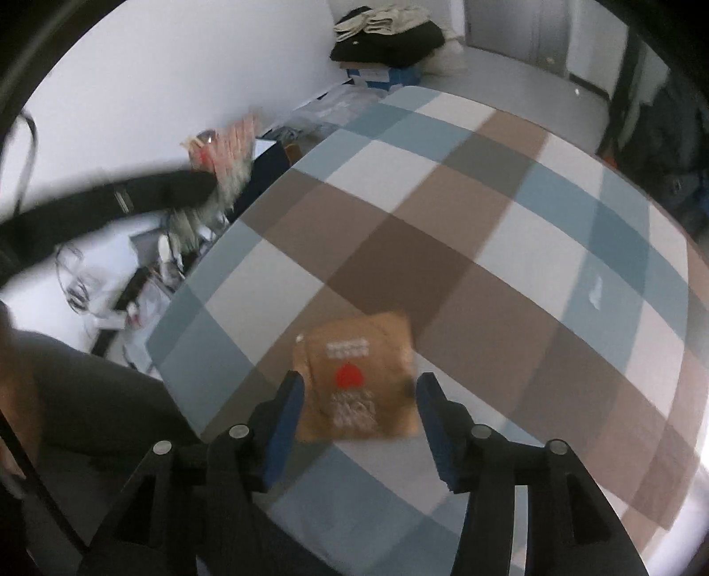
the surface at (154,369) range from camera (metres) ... 0.637
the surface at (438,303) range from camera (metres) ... 0.144
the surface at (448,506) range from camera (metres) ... 0.104
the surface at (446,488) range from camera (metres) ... 0.108
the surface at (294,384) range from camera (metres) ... 0.105
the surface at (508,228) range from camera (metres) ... 0.153
